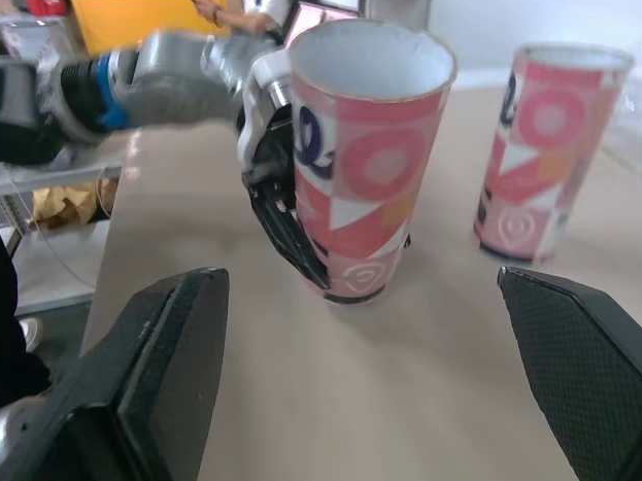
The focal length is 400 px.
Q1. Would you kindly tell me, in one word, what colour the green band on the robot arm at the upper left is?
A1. Blue

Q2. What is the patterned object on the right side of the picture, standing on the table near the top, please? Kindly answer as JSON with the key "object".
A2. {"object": "paper cup"}

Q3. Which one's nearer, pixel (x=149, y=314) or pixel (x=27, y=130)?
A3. Pixel (x=149, y=314), it seems.

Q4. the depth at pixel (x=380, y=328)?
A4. 10 in or so.

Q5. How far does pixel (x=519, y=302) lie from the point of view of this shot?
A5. Roughly 4 in from the viewpoint.

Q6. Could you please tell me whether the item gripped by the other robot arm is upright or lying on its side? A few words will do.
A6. Roughly upright, slightly tilted

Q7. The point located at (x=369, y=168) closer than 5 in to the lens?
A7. No.

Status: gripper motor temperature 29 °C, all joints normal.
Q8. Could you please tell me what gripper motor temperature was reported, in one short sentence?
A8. The reported gripper motor temperature is 29 °C.

